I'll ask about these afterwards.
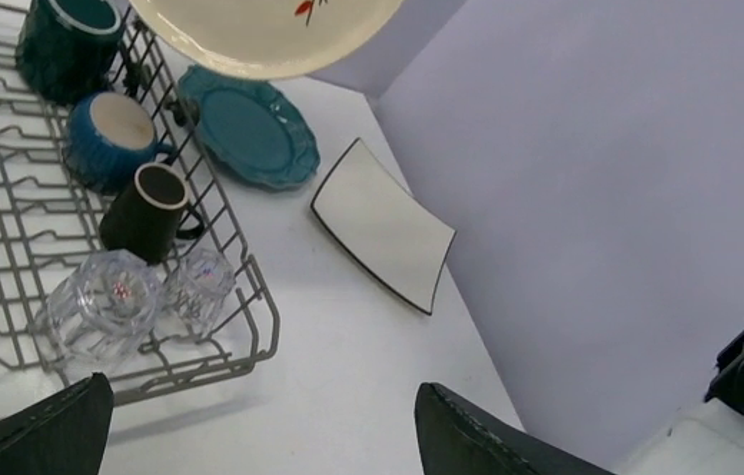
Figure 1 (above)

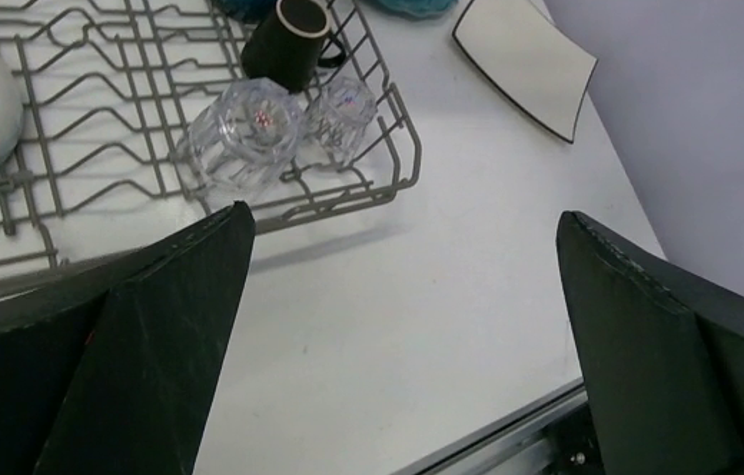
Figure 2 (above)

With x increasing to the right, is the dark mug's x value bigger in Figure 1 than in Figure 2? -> no
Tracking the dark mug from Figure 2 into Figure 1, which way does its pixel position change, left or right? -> left
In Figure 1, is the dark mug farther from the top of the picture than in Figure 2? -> yes
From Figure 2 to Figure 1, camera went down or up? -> up
